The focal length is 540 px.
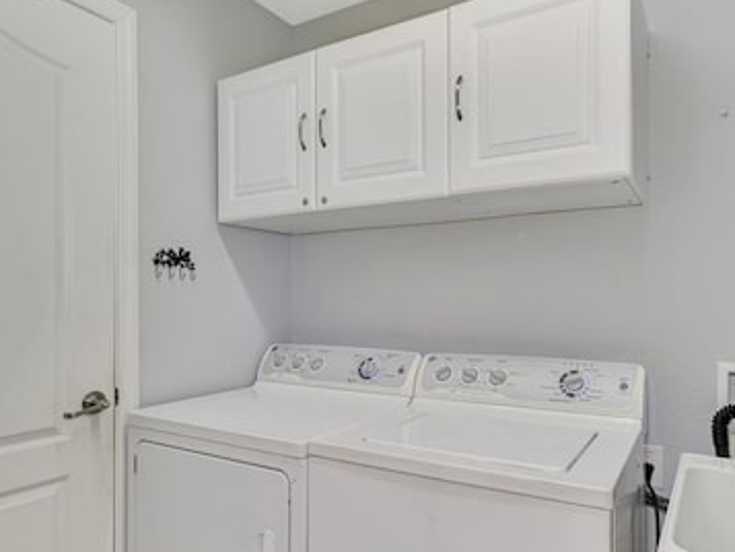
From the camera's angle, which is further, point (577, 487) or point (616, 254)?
point (616, 254)

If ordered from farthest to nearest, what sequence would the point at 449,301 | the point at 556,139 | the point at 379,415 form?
the point at 449,301 > the point at 379,415 > the point at 556,139

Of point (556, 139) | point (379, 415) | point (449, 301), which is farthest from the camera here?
point (449, 301)

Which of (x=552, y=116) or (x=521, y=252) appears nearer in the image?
(x=552, y=116)

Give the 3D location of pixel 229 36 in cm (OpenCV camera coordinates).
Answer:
(-56, -99, 230)

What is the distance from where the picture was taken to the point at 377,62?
1815mm

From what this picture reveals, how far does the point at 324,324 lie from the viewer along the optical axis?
2433 millimetres

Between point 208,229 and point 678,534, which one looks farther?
point 208,229

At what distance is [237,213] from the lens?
215 centimetres

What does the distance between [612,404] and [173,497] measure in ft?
4.46

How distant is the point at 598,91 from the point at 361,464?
3.79 feet

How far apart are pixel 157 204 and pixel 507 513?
1560 millimetres

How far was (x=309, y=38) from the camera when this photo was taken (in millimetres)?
2570

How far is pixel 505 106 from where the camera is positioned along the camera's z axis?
61.4 inches

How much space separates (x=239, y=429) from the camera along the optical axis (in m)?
1.56

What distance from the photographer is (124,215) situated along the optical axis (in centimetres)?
186

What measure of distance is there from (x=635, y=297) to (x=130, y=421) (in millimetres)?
1718

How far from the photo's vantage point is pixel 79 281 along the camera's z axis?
174 centimetres

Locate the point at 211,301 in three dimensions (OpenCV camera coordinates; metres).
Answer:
(-0.62, 0.11, 2.18)

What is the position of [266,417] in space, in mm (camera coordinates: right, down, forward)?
(-317, 455, 1725)

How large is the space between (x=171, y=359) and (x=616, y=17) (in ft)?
5.89

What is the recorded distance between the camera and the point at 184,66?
2.11 m

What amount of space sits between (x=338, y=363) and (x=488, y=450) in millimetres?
948
